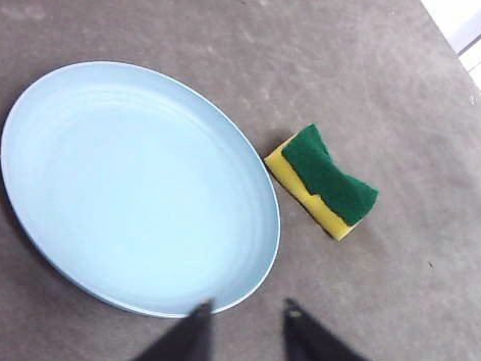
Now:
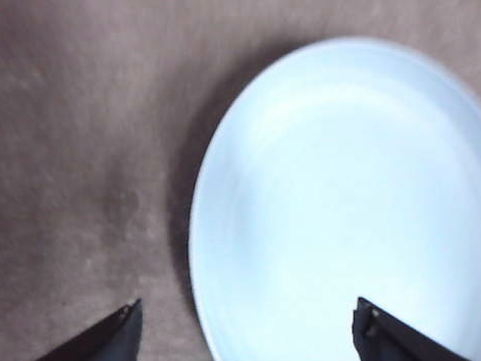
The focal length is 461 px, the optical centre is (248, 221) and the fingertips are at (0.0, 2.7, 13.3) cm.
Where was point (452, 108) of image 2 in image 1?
[203, 112]
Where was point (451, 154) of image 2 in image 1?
[210, 141]
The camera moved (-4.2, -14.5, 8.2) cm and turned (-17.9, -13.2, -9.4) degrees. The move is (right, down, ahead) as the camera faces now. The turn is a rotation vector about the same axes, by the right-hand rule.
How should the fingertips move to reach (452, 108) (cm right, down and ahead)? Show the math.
Match in image 1: (203, 112)
Lens distortion: small
Without the rotation = (203, 112) rotated by (17.9, 13.2, 9.4) degrees = (346, -58)
Shift in y = -58 - 108 = -166 px
Pixels from centre = -58 - 221 = -279 px
Depth = (focal length * move down - pixels from centre * move ahead) / shift = (461 * (-14.5) - (-279) * 8.2) / (-166) = (-6684.5 - (-2287.8)) / (-166) = -4396.7 / (-166) = 26.5 cm
Right of the camera = (x - centre x) * depth / focal length = (452 - 248) * 26.5 / 461 = 11.7 cm
Down from the camera = (y - centre y) * depth / focal length = (108 - 221) * 26.5 / 461 = -6.5 cm
From the fingertips = (right, down, depth) - fingertips = (11.7, -6.5, 26.5) - (0.0, 2.7, 13.3) = (11.7, -9.2, 13.2) cm
Between the fingers? no
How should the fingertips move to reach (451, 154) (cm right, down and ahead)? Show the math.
Match in image 1: (210, 141)
Lens distortion: small
Without the rotation = (210, 141) rotated by (17.9, 13.2, 9.4) degrees = (347, -20)
Shift in y = -20 - 154 = -174 px
Pixels from centre = -20 - 221 = -241 px
Depth = (focal length * move down - pixels from centre * move ahead) / shift = (461 * (-14.5) - (-241) * 8.2) / (-174) = (-6684.5 - (-1976.2)) / (-174) = -4708.3 / (-174) = 27.1 cm
Right of the camera = (x - centre x) * depth / focal length = (451 - 248) * 27.1 / 461 = 11.9 cm
Down from the camera = (y - centre y) * depth / focal length = (154 - 221) * 27.1 / 461 = -3.9 cm
From the fingertips = (right, down, depth) - fingertips = (11.9, -3.9, 27.1) - (0.0, 2.7, 13.3) = (11.9, -6.6, 13.8) cm
Between the fingers? no
